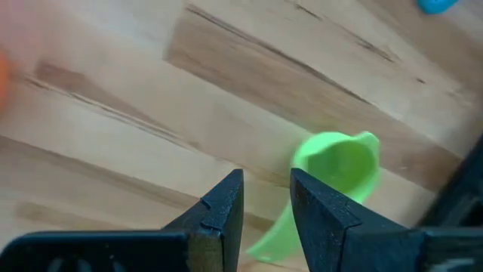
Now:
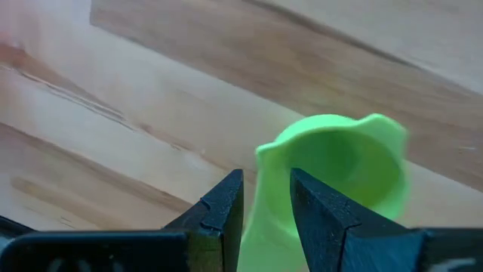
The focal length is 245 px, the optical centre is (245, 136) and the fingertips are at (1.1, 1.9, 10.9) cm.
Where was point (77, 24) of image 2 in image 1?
[149, 58]
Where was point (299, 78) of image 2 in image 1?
[308, 107]
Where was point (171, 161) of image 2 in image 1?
[211, 172]
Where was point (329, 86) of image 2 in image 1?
[327, 113]
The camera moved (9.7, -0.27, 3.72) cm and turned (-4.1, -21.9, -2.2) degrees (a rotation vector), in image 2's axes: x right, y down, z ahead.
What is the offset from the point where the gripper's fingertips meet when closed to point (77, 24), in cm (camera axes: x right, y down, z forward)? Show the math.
Match in image 1: (149, 58)
Lens distortion: small
With the camera's turn undone = (149, 58) rotated by (4.1, 21.9, 2.2) degrees = (249, 42)
Shift in x = 249 - 77 = 172 px
Pixels from centre = 249 - 245 = 4 px
Depth = (focal length × move right - pixels from centre × move ahead) / shift = (245 × 9.7 - 4 × 3.72) / 172 = (2376.5 - 14.88) / 172 = 2361.62 / 172 = 13.7 cm
Right of the camera ≈ -9.5 cm
Down from the camera ≈ -6.4 cm
From the fingertips = (right, down, depth) - fingertips = (-9.5, -6.4, 13.7) - (1.1, 1.9, 10.9) = (-10.6, -8.3, 2.8) cm
Between the fingers? no
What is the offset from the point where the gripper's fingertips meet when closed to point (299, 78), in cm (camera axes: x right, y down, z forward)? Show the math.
Match in image 1: (308, 107)
Lens distortion: small
With the camera's turn undone = (308, 107) rotated by (4.1, 21.9, 2.2) degrees = (429, 86)
Shift in x = 429 - 299 = 130 px
Pixels from centre = 429 - 245 = 184 px
Depth = (focal length × move right - pixels from centre × move ahead) / shift = (245 × 9.7 - 184 × 3.72) / 130 = (2376.5 - 684.48) / 130 = 1692.02 / 130 = 13.0 cm
Right of the camera = (x - centre x) × depth / focal length = (299 - 245) × 13.0 / 245 = 2.9 cm
Down from the camera = (y - centre y) × depth / focal length = (78 - 136) × 13.0 / 245 = -3.1 cm
From the fingertips = (right, down, depth) - fingertips = (2.9, -3.1, 13.0) - (1.1, 1.9, 10.9) = (1.8, -5.0, 2.1) cm
Between the fingers? no
